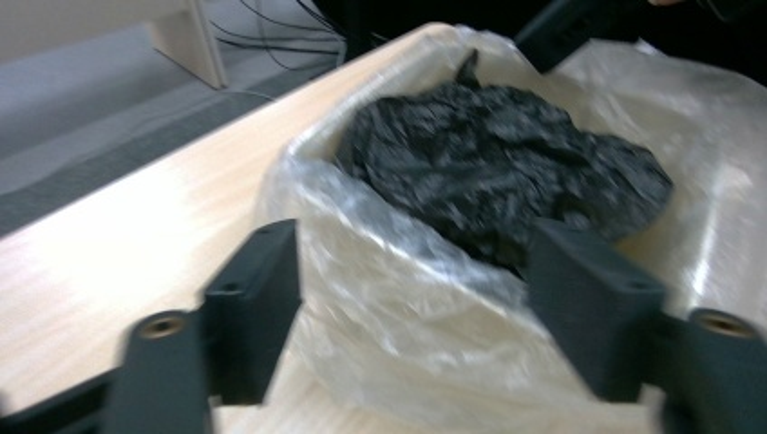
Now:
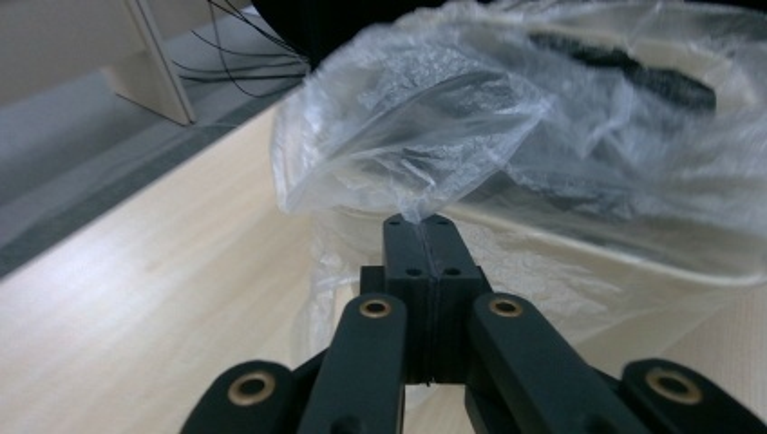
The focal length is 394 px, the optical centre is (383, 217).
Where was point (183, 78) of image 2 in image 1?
[220, 41]
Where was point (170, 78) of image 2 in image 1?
[207, 40]
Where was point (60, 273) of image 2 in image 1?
[74, 231]
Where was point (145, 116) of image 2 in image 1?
[180, 74]
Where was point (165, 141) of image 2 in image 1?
[195, 102]
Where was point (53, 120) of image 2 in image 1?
[92, 67]
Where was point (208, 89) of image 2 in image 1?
[244, 55]
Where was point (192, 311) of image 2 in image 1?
[186, 285]
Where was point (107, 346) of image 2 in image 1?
[106, 305]
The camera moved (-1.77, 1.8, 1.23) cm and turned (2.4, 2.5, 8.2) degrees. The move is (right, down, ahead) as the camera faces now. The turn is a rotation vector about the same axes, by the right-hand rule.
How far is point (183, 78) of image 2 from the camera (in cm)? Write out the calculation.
In image 1: (220, 41)
Lens distortion: small
With the camera's turn undone = (220, 41) rotated by (-2.4, -2.5, -8.2) degrees = (180, 83)
Parallax in y = 83 − 78 = 5 px, too small to triangulate
Depth ≈ 188.4 cm
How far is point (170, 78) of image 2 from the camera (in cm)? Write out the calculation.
In image 1: (207, 40)
Lens distortion: small
With the camera's turn undone = (207, 40) rotated by (-2.4, -2.5, -8.2) degrees = (166, 84)
Parallax in y = 84 − 78 = 6 px, too small to triangulate
Depth ≈ 149.5 cm
